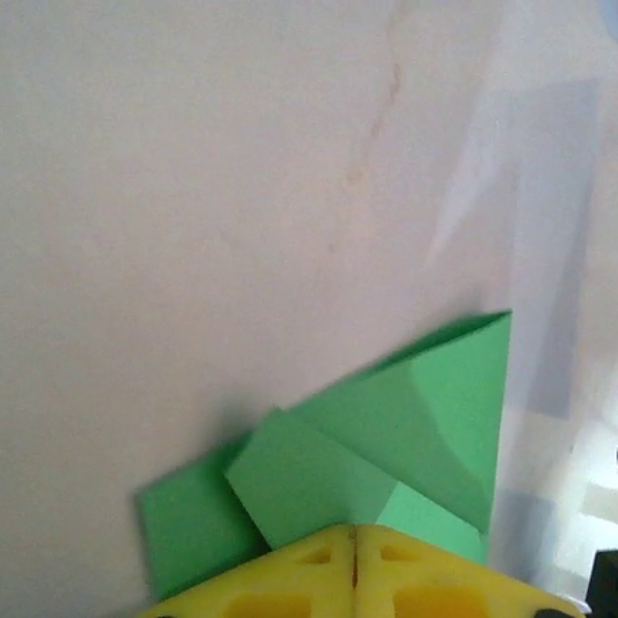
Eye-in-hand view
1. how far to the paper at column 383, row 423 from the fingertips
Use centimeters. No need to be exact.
Approx. 2 cm
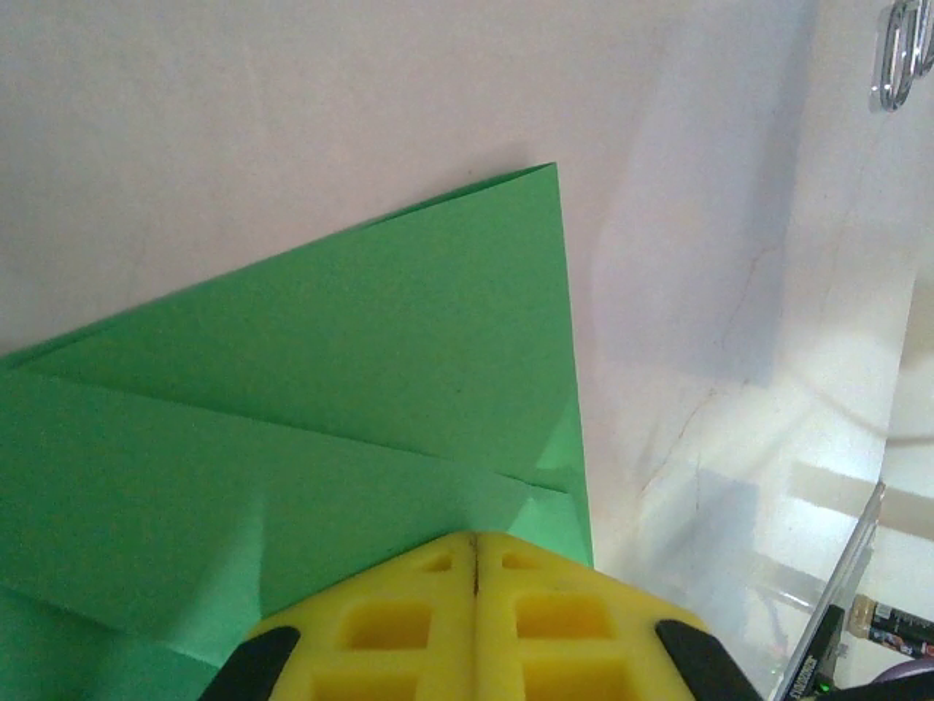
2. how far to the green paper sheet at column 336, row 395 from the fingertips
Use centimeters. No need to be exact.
Approx. 4 cm
